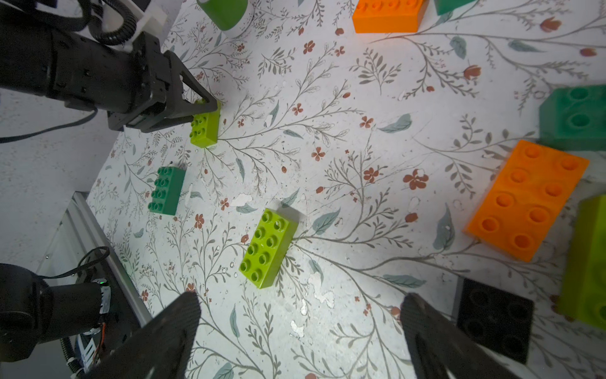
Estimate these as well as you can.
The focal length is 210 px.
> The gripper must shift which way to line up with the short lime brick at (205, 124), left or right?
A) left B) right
A
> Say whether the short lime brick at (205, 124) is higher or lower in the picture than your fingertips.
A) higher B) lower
A
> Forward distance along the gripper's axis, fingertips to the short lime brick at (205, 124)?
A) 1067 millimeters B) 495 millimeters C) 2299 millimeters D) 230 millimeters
D
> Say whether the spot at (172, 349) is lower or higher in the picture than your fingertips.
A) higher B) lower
B
